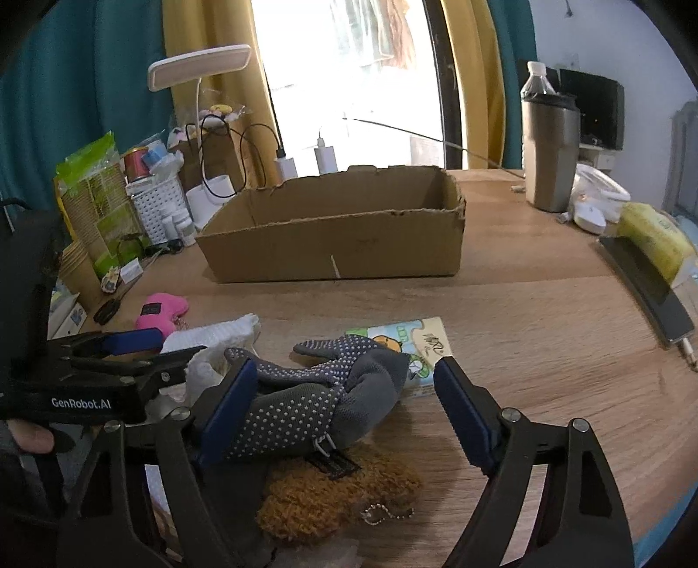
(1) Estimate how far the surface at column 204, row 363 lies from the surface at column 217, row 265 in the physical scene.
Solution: Looks like 176 millimeters.
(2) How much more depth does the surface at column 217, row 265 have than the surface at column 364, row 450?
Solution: Just about 161 millimeters.
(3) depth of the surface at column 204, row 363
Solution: 118 millimeters.
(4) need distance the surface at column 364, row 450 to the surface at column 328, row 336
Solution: ~108 millimeters
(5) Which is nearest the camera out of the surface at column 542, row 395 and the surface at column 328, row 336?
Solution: I'd say the surface at column 542, row 395.
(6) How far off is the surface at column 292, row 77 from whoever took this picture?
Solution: That's 1520 millimeters.
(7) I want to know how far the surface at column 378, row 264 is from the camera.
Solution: Its depth is about 235 millimeters.
